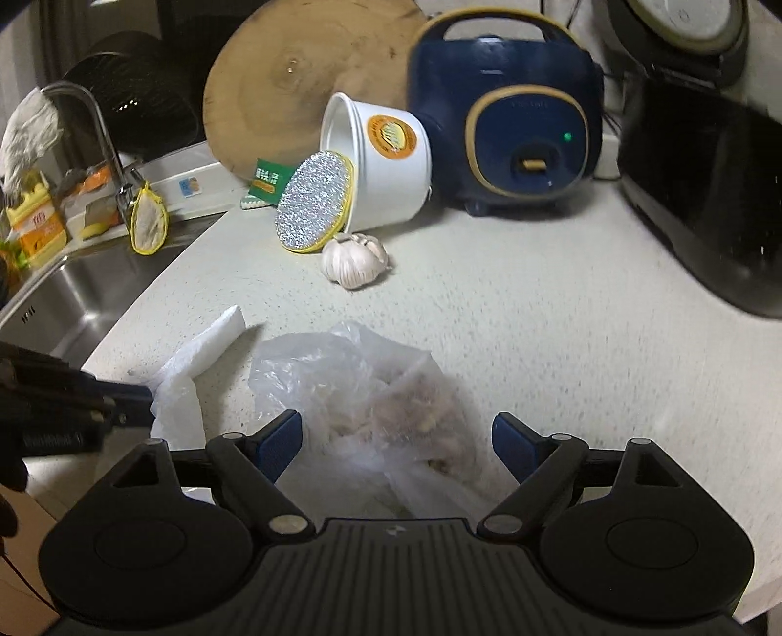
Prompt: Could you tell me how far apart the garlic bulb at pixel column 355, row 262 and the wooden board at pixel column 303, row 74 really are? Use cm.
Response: 35.9

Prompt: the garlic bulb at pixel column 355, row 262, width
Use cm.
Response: 5.4

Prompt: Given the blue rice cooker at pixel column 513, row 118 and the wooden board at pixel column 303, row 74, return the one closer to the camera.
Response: blue rice cooker

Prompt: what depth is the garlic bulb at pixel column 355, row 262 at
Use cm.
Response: 27.1

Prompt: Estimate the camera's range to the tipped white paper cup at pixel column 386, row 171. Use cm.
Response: 28.0

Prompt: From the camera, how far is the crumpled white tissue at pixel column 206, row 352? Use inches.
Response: 8.8

